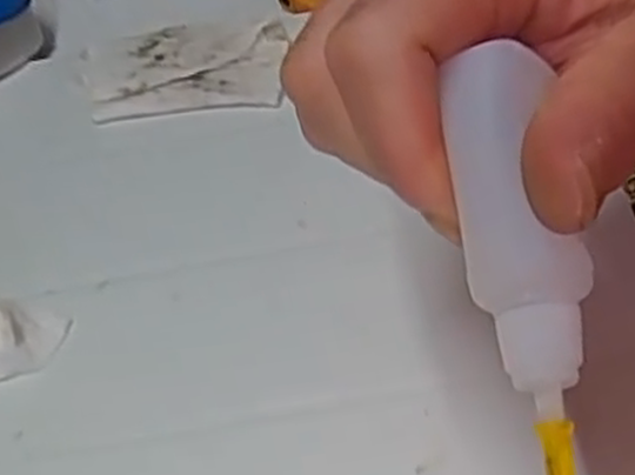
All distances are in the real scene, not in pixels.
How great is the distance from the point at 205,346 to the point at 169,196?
69 millimetres

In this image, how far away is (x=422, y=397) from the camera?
0.269 m

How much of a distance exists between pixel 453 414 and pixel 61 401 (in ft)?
0.397

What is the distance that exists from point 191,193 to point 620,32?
190 millimetres

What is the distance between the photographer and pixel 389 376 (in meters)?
0.277

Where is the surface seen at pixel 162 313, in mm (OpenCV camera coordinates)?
(-50, 26, 311)

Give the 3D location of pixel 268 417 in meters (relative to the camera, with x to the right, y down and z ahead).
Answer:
(-0.014, 0.054, 0.277)

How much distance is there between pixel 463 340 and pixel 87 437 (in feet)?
0.381

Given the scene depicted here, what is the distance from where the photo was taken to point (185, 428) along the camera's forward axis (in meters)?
0.278

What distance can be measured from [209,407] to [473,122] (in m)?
0.144

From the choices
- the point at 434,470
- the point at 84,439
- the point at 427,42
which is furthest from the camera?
the point at 84,439

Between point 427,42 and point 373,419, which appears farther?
point 373,419

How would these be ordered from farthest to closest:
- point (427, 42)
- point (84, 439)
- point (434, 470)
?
point (84, 439) > point (434, 470) > point (427, 42)

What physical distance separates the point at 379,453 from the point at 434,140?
11.5 centimetres

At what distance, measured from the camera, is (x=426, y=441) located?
25.9cm

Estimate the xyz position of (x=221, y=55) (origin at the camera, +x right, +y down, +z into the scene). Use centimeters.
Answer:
(-3.7, -7.2, 38.8)

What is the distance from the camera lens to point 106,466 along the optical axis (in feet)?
0.893

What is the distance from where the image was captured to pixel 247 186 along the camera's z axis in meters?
0.345

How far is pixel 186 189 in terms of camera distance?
348 millimetres

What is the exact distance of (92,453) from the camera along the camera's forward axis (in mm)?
276

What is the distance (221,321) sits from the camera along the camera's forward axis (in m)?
0.305

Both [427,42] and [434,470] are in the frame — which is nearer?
[427,42]
